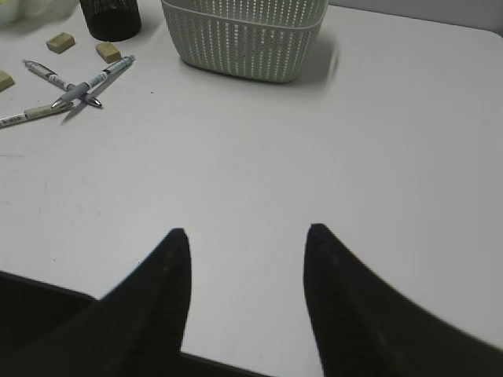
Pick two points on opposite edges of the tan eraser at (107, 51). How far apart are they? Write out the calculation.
Physical span ≈ 3.6 cm
Edges: (99, 43), (117, 60)
Apparent span = √((117 - 99)² + (60 - 43)²) = 25 px
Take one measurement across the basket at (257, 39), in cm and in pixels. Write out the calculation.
Physical span ≈ 18.6 cm
Edges: (173, 41), (313, 41)
Apparent span = 313 - 173 = 140 px
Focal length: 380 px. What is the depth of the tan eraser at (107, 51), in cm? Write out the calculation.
Depth = focal length × physical span / apparent span = 380 × 3.6 / 25 = 54.7 cm
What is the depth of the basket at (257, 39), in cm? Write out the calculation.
Depth = focal length × physical span / apparent span = 380 × 18.6 / 140 = 50.5 cm
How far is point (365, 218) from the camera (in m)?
0.399
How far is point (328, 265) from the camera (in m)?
0.093
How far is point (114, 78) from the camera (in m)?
0.524
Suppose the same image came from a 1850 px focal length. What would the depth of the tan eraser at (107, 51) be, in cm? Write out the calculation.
Depth = focal length × physical span / apparent span = 1850 × 3.6 / 25 = 266.4 cm
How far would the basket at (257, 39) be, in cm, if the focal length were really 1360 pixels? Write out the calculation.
Depth = focal length × physical span / apparent span = 1360 × 18.6 / 140 = 180.7 cm
